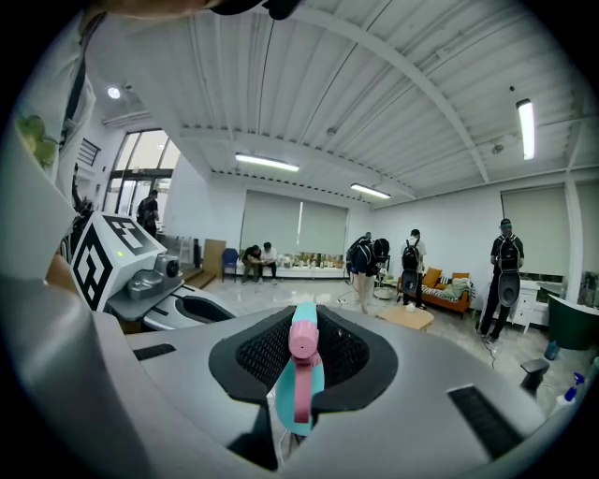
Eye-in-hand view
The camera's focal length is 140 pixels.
Looking through the camera, the point at <249, 159> is about 2.27 m away.
In terms of distance to the camera, between the point at <327, 155> and the point at <257, 203> the larger belongs to the point at <257, 203>.
Measured from the camera, the point at <237, 298> is 2.40 m away.
The real-world distance between the point at <270, 111> and the point at <257, 203> is approximately 2.78 m.
Along the camera's viewing axis, the point at <240, 186> is 3.82 m out.
The distance from the point at <327, 155> to the point at <249, 159> is 1.43 m.
The point at <181, 253> is at a depth of 2.91 m.
